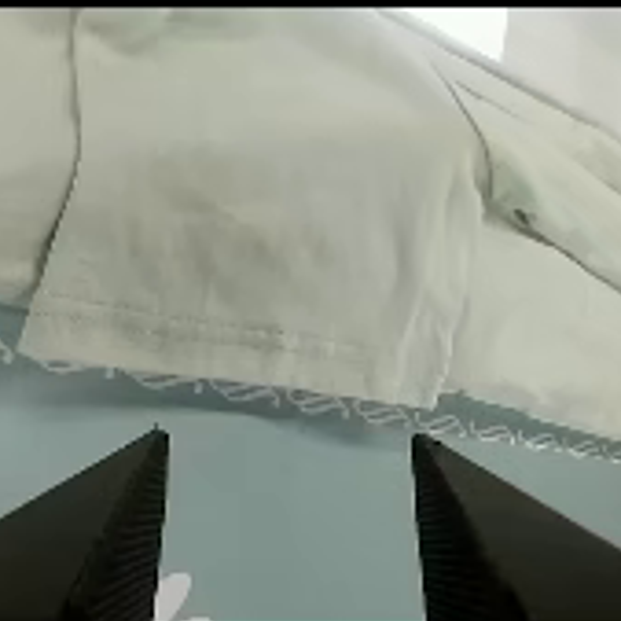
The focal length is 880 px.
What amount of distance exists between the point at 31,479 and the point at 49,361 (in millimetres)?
37

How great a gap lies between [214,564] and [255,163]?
14.8 centimetres

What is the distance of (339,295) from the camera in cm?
35.6

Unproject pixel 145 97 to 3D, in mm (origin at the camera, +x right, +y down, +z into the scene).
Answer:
(-58, -74, 309)

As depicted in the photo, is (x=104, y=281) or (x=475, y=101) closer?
(x=104, y=281)

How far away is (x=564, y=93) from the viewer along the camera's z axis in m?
0.456

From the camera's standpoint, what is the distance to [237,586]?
317mm

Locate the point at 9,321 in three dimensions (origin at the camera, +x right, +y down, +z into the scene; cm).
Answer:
(-9.4, 0.3, 27.5)

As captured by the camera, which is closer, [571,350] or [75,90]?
[75,90]

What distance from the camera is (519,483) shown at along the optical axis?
414mm

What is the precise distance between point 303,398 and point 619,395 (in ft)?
0.682

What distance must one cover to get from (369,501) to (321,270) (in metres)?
0.096

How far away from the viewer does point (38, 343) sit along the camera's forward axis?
0.279m

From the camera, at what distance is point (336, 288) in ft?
1.165

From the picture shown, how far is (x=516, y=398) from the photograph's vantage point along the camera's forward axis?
417 millimetres

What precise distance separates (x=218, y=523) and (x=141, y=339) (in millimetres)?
72

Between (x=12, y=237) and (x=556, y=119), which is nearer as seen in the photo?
(x=12, y=237)

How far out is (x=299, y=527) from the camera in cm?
33.5

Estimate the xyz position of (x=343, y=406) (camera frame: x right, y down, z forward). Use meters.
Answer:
(0.013, 0.038, 0.353)

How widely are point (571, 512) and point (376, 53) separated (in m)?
0.240

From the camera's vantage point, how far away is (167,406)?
12.03 inches
